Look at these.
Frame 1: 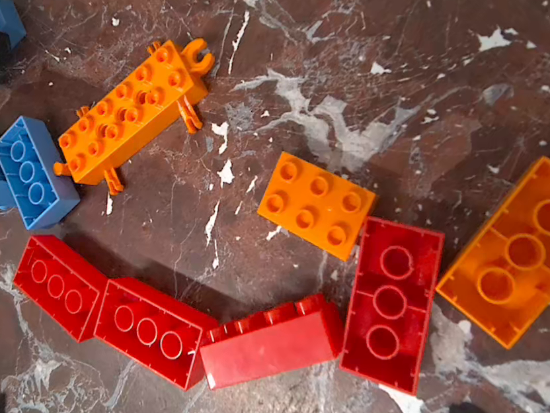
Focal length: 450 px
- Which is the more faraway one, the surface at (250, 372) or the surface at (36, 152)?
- The surface at (36, 152).
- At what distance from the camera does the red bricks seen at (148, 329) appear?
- Approx. 24.2 centimeters.
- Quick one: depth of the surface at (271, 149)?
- Approx. 24.4 centimeters.
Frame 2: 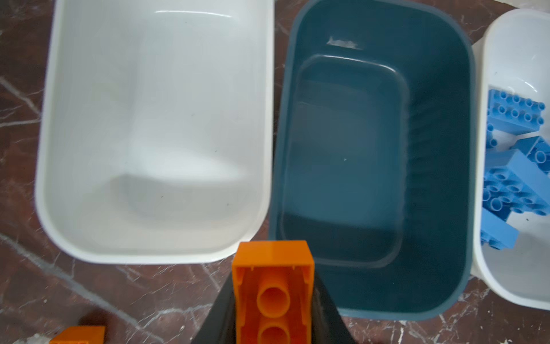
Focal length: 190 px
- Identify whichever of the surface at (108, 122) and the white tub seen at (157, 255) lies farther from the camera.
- The surface at (108, 122).
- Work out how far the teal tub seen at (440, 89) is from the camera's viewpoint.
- Approx. 19.0 centimeters.
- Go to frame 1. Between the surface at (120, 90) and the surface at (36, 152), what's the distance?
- Approx. 7.0 centimeters.
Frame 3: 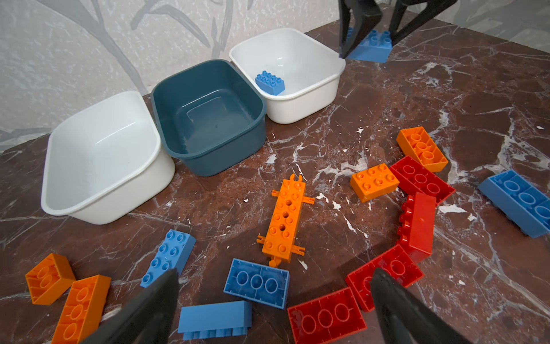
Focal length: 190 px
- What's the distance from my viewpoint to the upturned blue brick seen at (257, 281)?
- Approx. 20.7 centimeters.
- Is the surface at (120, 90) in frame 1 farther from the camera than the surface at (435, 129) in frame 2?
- Yes.
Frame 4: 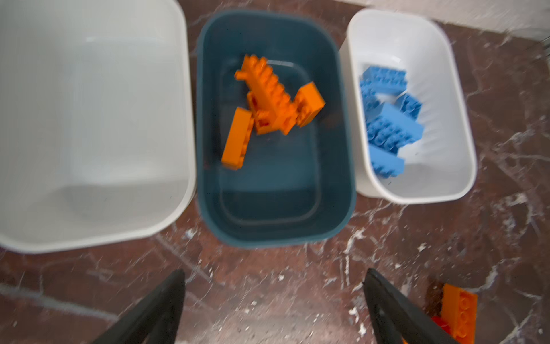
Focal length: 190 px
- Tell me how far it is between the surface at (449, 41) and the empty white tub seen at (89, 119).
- Approx. 60.7 centimeters.
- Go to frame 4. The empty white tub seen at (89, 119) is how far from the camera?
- Approx. 22.7 centimeters.
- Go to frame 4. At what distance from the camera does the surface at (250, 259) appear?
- Approx. 24.1 centimeters.
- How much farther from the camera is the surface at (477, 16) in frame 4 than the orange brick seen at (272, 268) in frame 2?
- 32.5 centimeters.
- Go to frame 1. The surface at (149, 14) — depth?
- Approx. 27.0 centimeters.
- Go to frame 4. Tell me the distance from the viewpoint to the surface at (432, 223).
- Approx. 30.1 centimeters.
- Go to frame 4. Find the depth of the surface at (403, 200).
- Approx. 22.2 centimeters.
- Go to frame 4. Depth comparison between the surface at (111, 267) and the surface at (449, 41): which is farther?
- The surface at (449, 41).
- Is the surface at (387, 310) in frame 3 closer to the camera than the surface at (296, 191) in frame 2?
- Yes.
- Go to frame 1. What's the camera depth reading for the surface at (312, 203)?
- Approx. 21.6 centimeters.
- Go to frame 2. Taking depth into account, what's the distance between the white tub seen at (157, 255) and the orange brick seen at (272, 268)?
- Approx. 10.4 centimeters.
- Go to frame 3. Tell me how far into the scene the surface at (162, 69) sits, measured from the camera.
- Approx. 51.2 centimeters.
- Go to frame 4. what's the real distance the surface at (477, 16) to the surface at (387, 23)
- Approx. 30.2 centimeters.
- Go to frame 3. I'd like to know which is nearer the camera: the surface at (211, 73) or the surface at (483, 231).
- The surface at (483, 231).
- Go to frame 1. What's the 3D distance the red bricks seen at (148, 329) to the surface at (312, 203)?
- Approx. 11.0 centimeters.
